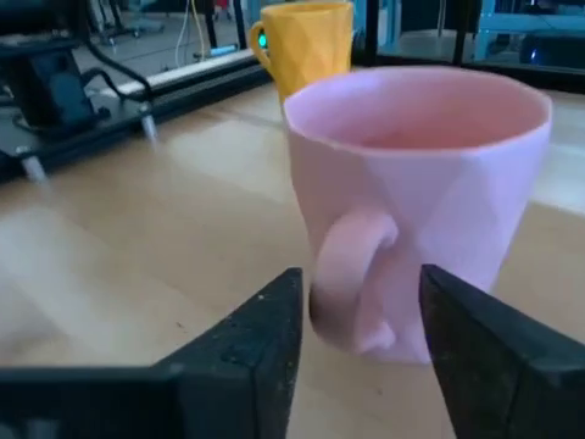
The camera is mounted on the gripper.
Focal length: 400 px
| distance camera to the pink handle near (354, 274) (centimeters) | 9.5 |
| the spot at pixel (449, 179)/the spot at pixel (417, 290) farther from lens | spot at pixel (417, 290) |
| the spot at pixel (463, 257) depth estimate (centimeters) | 10.9 |
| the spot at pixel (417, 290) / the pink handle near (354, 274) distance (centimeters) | 3.1 |
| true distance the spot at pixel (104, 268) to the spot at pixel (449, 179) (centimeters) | 20.6 |
